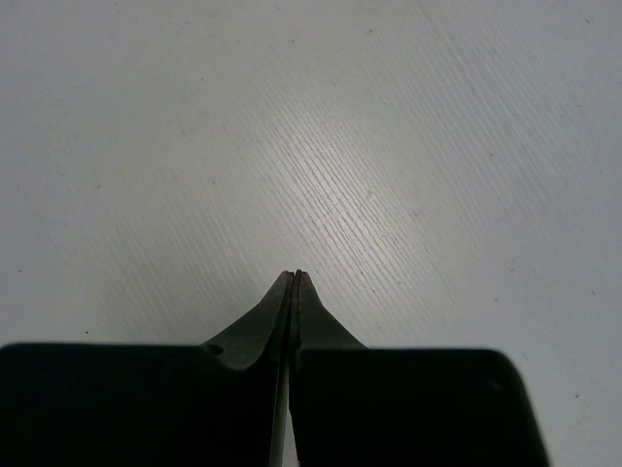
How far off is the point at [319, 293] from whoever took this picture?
about 24.0 cm
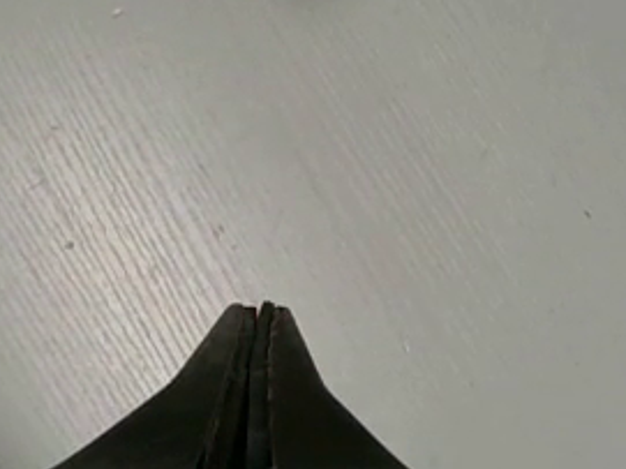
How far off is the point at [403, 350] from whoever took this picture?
about 34.3 cm
